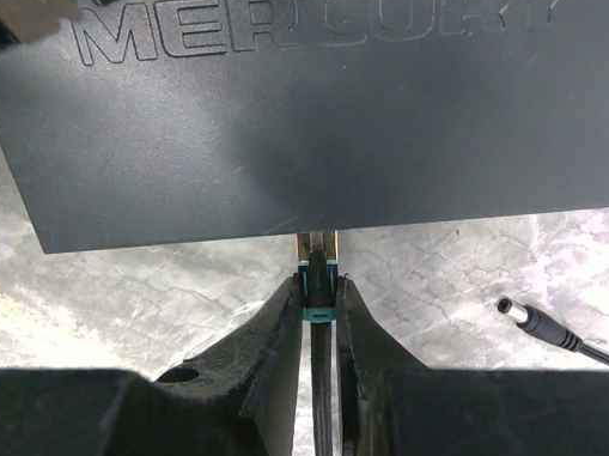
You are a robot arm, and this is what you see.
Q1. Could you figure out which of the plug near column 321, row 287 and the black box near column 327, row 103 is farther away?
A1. The plug

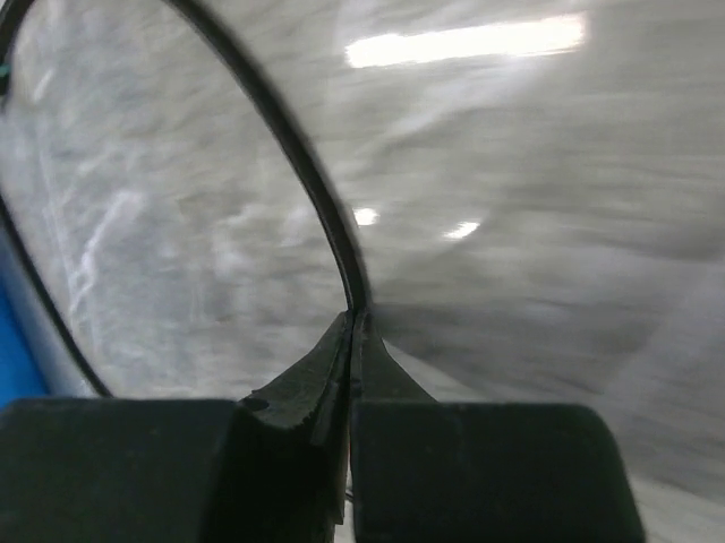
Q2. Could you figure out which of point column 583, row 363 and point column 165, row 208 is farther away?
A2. Point column 165, row 208

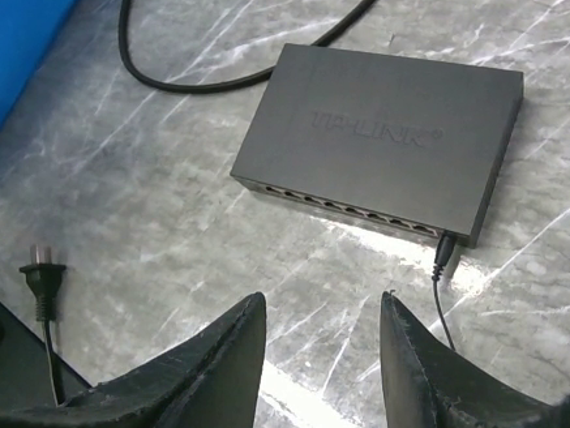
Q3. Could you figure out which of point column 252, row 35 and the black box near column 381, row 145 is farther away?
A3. Point column 252, row 35

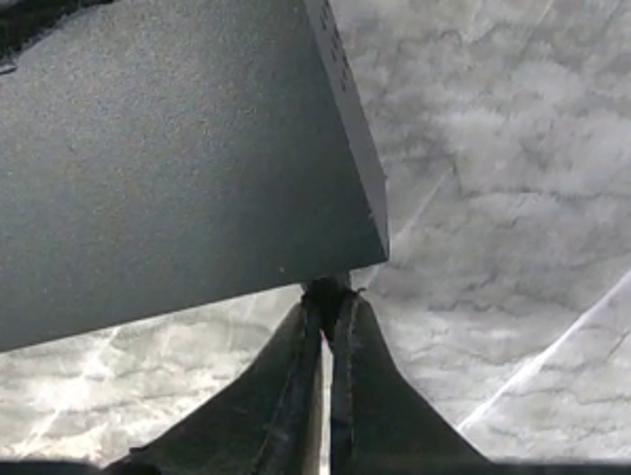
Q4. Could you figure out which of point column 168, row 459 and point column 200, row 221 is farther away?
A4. Point column 200, row 221

